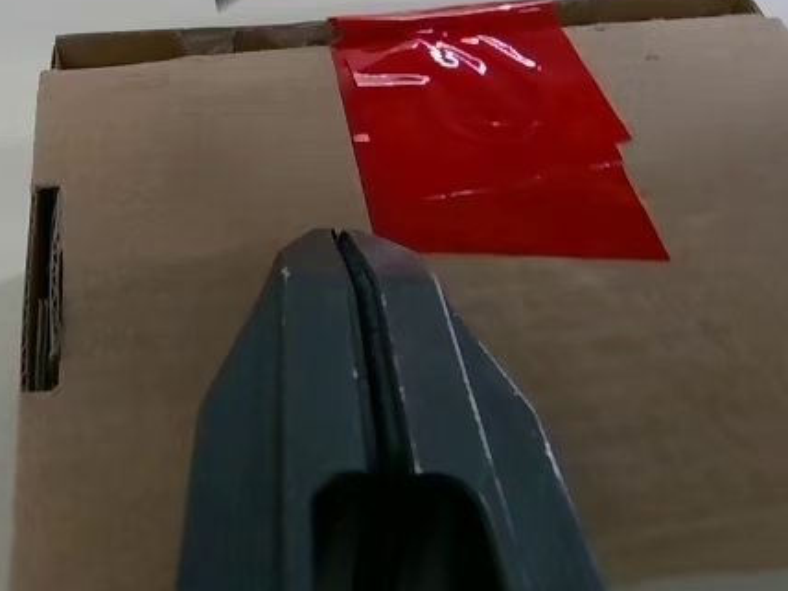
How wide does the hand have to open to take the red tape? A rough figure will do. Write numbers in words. five centimetres
